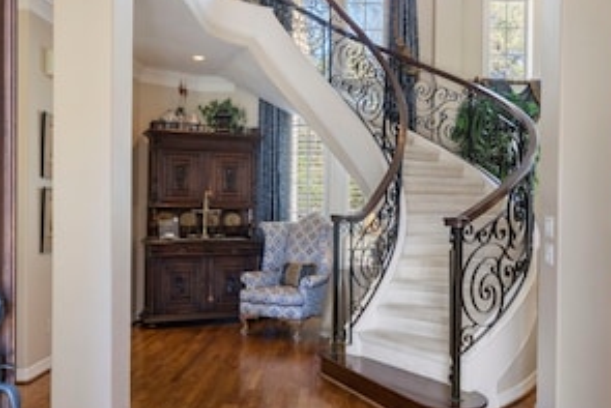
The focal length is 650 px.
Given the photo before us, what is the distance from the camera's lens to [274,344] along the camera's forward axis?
6359 millimetres

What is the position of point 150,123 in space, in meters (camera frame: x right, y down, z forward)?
(-1.78, -0.93, 7.62)

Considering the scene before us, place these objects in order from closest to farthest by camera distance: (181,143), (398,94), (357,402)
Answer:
(357,402) → (398,94) → (181,143)

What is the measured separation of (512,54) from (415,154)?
95.8 inches

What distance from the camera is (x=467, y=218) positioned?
13.1ft

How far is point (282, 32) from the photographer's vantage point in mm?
6452

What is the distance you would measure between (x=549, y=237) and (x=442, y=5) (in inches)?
199

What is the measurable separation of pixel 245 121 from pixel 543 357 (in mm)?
5275

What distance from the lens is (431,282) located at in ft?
17.3

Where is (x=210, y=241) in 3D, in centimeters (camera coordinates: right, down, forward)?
(-107, 42, 744)

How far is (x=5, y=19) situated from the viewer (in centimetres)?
133

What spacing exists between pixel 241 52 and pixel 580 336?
14.3ft

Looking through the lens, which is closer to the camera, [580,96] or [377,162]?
[580,96]

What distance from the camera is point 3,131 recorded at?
1324 millimetres

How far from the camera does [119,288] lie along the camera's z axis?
3.72 m

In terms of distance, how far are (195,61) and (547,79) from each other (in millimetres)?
4368

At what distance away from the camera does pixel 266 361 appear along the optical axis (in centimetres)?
568

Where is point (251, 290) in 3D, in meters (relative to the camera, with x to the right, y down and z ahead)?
(-0.56, 0.92, 6.92)

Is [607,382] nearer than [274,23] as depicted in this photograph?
Yes

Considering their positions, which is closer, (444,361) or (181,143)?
(444,361)

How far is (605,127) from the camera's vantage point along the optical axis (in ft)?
11.6

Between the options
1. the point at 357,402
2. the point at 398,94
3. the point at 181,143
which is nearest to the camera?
the point at 357,402

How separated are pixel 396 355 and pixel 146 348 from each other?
2.62 m
